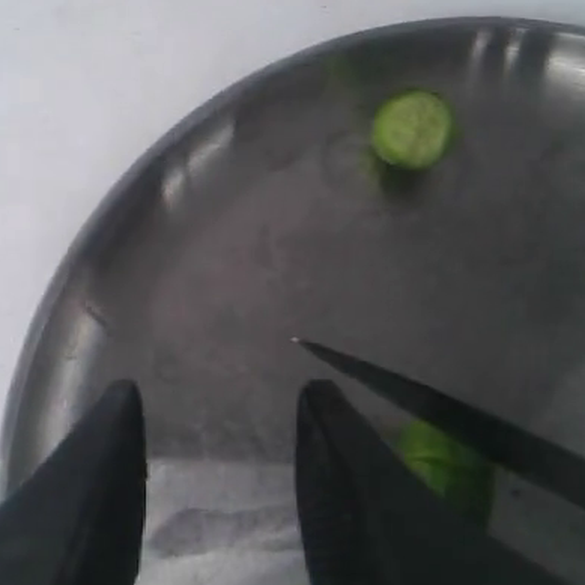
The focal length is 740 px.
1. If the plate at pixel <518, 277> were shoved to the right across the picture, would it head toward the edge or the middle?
the edge
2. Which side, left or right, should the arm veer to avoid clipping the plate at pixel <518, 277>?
left
